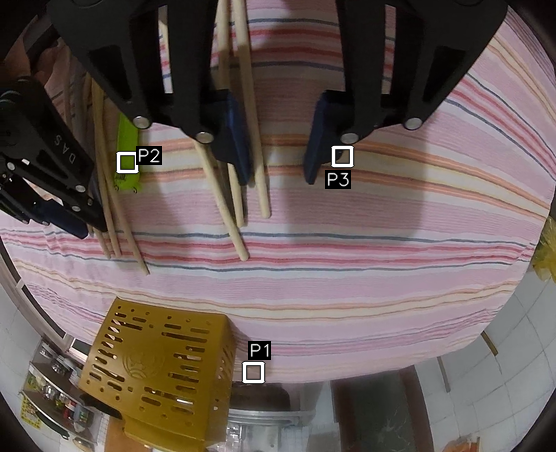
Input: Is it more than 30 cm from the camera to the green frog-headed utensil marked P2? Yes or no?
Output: no
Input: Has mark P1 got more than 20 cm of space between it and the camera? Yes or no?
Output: yes
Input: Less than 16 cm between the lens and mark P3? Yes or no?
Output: yes
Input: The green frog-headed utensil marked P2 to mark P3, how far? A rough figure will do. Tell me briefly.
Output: Just about 13 cm.
